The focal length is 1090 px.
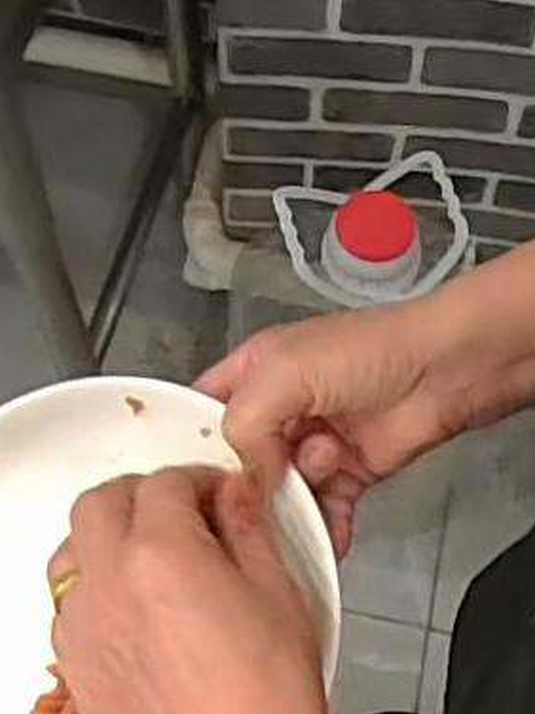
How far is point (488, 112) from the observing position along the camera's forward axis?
3.654 ft

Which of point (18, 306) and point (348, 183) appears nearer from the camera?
point (348, 183)

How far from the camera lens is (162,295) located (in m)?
1.462

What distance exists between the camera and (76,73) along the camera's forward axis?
5.073ft

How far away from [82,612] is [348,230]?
54.8 cm

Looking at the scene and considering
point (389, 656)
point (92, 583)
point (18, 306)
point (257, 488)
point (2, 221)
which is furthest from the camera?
point (18, 306)

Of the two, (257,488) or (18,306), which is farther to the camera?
(18,306)

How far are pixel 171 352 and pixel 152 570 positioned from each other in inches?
41.29

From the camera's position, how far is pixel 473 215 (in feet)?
4.270

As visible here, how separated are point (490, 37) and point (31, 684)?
77.9 cm

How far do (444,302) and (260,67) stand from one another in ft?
2.441

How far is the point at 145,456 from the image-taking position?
455 mm

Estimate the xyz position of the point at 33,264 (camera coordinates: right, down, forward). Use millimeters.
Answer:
(-198, -79, 929)

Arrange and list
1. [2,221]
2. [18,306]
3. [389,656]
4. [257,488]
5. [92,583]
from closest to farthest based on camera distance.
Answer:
[92,583]
[257,488]
[2,221]
[389,656]
[18,306]

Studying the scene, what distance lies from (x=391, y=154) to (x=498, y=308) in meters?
0.821

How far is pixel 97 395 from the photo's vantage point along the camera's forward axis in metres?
0.445

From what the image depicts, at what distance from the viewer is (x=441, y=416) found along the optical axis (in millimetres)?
417

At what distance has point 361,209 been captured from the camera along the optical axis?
0.882 meters

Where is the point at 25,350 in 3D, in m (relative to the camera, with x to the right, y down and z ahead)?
(-0.315, -0.011, 1.442)

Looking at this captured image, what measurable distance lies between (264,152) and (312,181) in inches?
2.83

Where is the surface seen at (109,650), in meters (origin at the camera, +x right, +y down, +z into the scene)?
(-0.052, 0.095, 0.371)

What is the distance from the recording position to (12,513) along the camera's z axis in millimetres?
455
